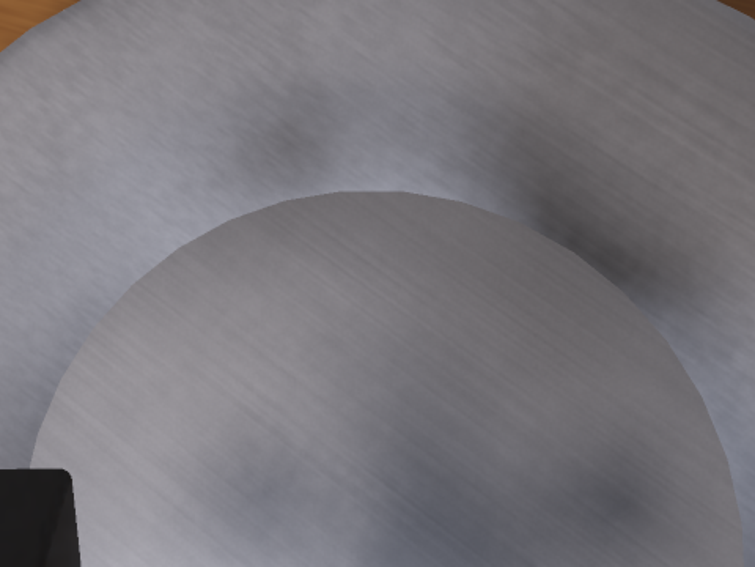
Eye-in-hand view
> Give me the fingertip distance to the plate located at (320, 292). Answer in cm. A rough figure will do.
The fingertips are 9 centimeters from the plate located at (320, 292).
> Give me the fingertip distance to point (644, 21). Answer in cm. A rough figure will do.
The fingertips are 12 centimeters from point (644, 21).
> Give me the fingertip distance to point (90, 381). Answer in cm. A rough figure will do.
The fingertips are 10 centimeters from point (90, 381).
